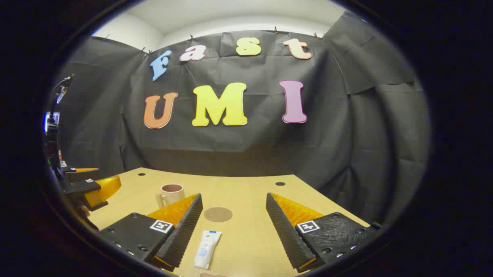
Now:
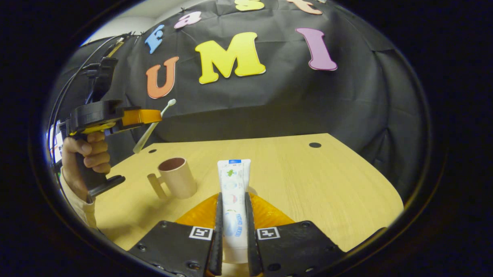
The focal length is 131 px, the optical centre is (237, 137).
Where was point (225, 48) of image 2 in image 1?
[218, 96]
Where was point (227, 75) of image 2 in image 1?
[215, 122]
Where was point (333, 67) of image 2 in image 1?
[302, 120]
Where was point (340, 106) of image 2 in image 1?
[306, 152]
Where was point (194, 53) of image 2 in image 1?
[191, 95]
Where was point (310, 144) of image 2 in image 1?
[276, 183]
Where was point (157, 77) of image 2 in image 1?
[155, 108]
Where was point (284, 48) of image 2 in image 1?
[266, 102]
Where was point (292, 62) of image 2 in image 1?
[269, 116]
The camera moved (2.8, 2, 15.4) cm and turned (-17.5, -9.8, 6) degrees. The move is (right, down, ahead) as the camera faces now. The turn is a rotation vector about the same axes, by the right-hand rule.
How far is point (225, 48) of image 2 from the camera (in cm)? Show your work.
In image 1: (218, 96)
Lens distortion: too large to triangulate
Depth by eye: about 54.7 cm
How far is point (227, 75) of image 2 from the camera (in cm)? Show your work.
In image 1: (215, 122)
Lens distortion: too large to triangulate
Depth by eye: about 59.2 cm
